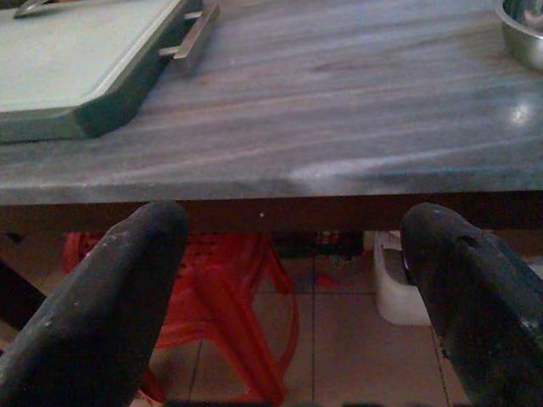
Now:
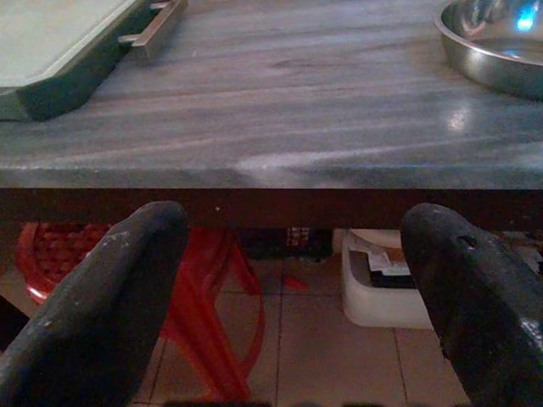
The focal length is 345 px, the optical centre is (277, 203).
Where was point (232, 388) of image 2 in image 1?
[269, 387]
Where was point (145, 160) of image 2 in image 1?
[199, 173]
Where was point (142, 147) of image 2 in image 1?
[193, 159]
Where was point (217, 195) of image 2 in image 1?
[269, 204]
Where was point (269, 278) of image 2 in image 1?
[300, 277]
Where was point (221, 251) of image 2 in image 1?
[257, 253]
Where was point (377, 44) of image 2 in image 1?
[418, 41]
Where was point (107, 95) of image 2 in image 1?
[153, 108]
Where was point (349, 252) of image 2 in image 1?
[383, 250]
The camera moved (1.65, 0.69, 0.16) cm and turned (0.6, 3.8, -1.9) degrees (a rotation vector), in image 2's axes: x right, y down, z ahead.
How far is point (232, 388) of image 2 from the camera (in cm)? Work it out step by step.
Same point in image 1: (269, 387)
Lens distortion: small
With the camera's turn undone = (269, 387) rotated by (-0.6, -3.8, 1.9) degrees = (240, 392)
Parallax in x = 240 - 232 = 8 px, too small to triangulate
Estimated depth ~ 65.9 cm
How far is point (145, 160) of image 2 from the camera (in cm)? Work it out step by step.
Same point in image 1: (199, 173)
Lens distortion: small
With the camera's turn undone = (199, 173) rotated by (-0.6, -3.8, 1.9) degrees = (176, 173)
Parallax in x = 176 - 145 = 31 px
Pixels from centre = 176 - 277 = -101 px
Depth = (focal length * move right - pixels from centre * move ahead) / parallax = (345 * 1.65 - (-101) * 0.16) / 31 = (569.25 - (-16.16)) / 31 = 585.41 / 31 = 18.9 cm
